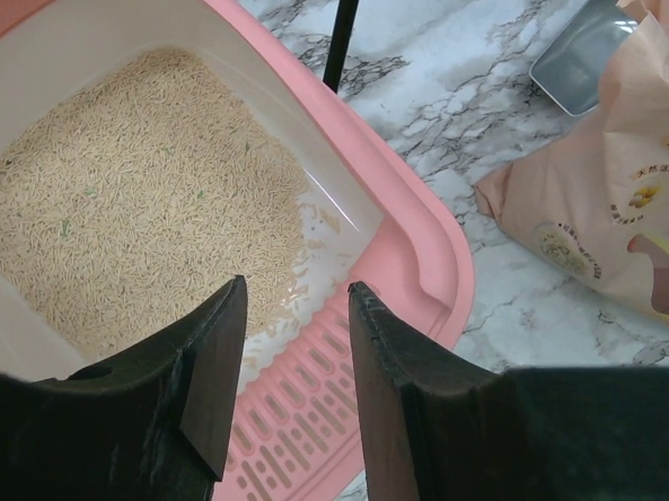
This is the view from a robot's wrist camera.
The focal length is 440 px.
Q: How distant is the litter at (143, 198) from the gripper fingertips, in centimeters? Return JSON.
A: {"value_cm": 23.8}
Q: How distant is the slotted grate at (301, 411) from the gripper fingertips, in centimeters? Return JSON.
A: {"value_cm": 12.4}
